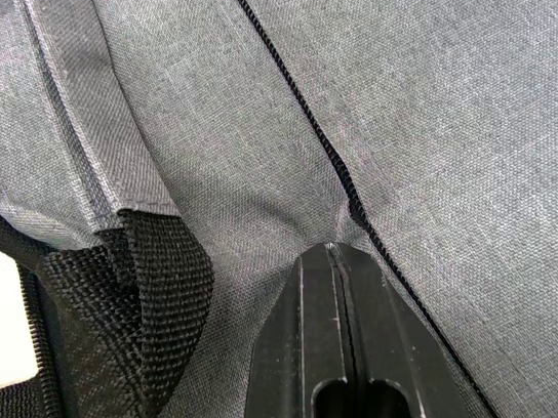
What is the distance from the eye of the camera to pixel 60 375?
0.321ft

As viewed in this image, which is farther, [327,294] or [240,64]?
[240,64]

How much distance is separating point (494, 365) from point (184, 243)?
69mm

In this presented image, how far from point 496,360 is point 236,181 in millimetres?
70

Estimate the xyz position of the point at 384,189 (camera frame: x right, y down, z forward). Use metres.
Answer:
(0.025, -0.005, 0.094)

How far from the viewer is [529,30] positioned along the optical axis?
9.7cm

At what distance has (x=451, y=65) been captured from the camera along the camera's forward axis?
0.10 m

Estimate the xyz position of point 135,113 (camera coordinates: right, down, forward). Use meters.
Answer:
(-0.036, -0.024, 0.103)

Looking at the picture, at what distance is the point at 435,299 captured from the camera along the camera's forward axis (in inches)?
3.34

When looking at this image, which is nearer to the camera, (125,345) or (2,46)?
(125,345)

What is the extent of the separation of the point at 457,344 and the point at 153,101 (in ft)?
0.30

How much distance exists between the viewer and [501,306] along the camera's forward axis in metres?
0.08

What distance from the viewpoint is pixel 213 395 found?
0.08 meters

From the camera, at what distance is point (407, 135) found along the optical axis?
95 mm

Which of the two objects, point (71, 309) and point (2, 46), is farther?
point (2, 46)

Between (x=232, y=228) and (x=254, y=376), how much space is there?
44mm

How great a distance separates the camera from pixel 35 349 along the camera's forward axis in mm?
99

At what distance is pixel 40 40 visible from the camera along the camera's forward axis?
98mm

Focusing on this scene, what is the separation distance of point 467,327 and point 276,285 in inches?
1.70

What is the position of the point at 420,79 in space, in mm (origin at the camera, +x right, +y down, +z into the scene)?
(34, -32, 98)

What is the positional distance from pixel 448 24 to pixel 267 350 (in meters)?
0.09
